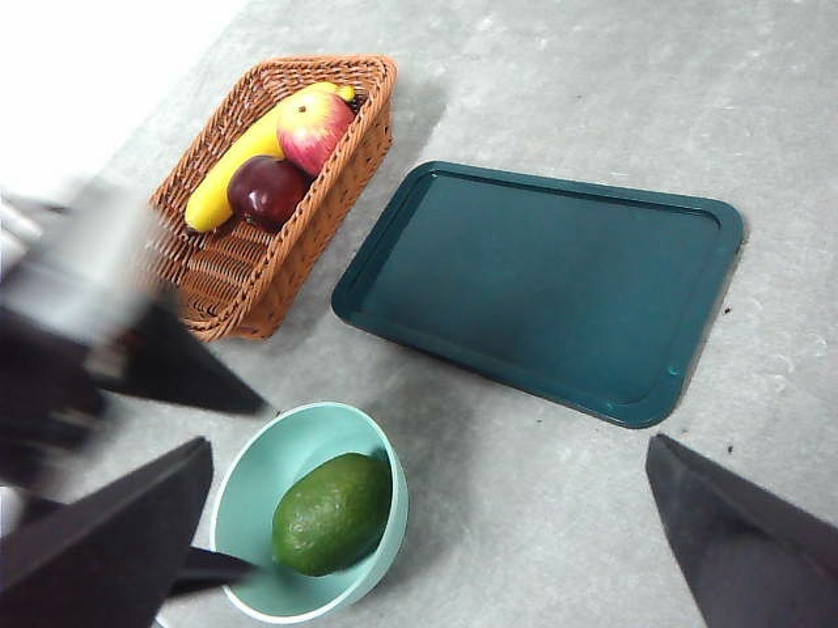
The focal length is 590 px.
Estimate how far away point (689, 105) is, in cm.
44.0
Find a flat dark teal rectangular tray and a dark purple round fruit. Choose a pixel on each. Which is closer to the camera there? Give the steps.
Flat dark teal rectangular tray: at (551, 283), depth: about 40.4 cm
Dark purple round fruit: at (267, 190), depth: about 49.2 cm
Comparison: 40.4 < 49.2
Closer to the camera: flat dark teal rectangular tray
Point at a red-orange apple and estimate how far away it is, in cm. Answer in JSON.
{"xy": [316, 128], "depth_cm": 49.4}
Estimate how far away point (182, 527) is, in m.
0.110
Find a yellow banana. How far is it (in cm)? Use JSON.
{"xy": [212, 195], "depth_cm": 53.5}
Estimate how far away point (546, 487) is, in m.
0.340
